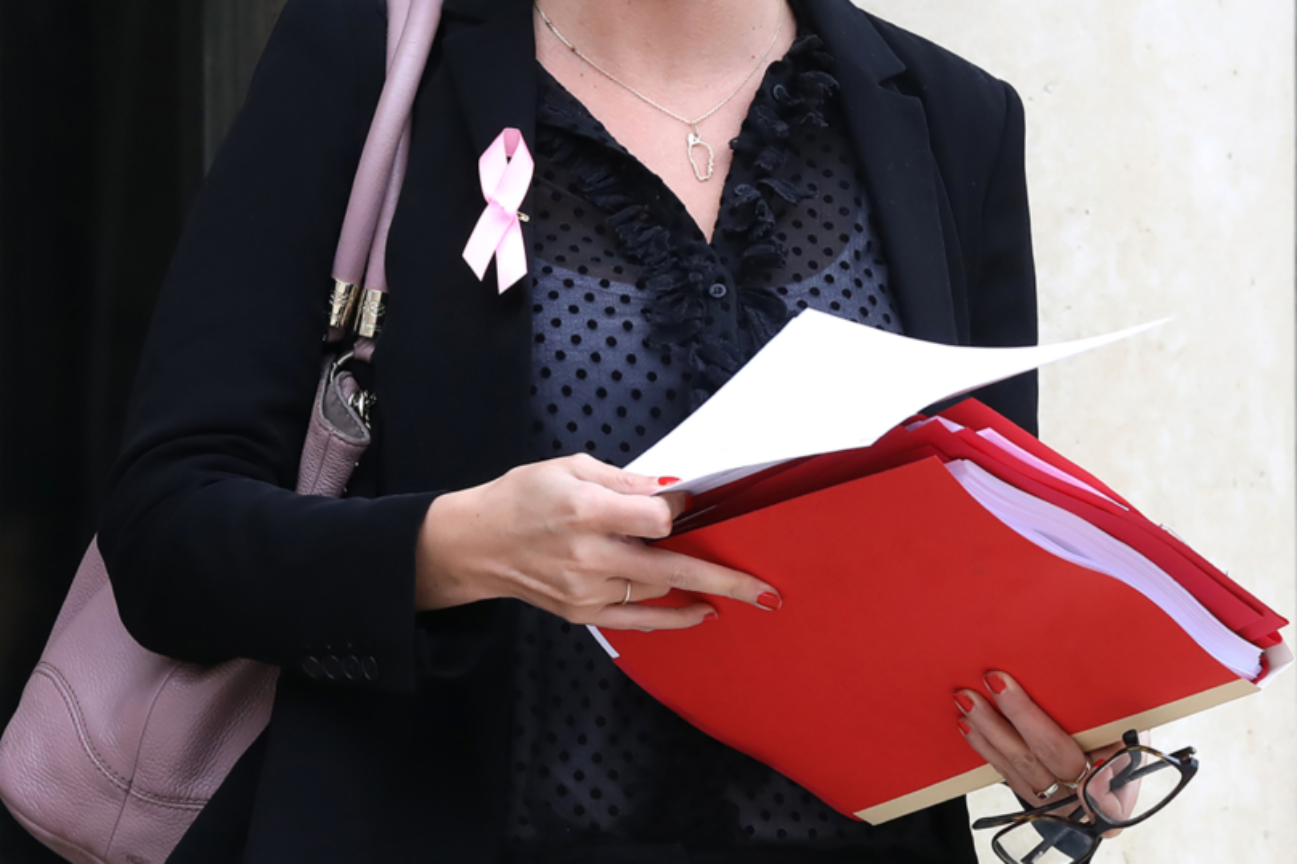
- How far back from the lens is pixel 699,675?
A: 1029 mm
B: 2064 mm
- A
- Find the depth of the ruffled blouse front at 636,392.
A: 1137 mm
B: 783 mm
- A
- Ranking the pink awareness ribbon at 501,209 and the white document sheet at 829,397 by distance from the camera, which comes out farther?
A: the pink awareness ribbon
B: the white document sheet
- A
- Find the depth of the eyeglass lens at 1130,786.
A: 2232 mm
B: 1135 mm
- B
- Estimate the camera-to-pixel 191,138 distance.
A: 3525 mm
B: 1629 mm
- B
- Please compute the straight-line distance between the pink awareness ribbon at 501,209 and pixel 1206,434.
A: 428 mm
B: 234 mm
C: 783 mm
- C
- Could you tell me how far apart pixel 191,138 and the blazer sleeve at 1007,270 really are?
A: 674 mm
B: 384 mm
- A
